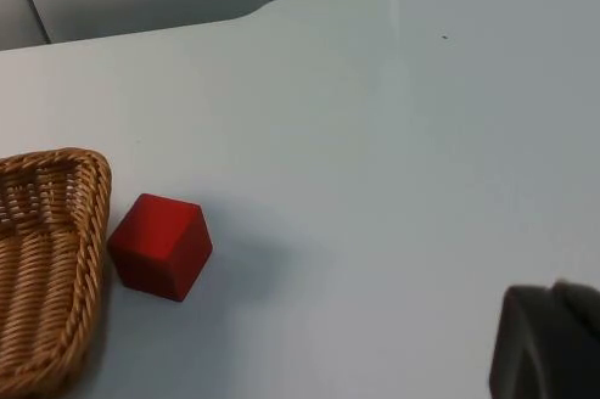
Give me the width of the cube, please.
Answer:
The cube: about 2.8 in.
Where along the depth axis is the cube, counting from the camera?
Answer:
Approximately 19.3 in.
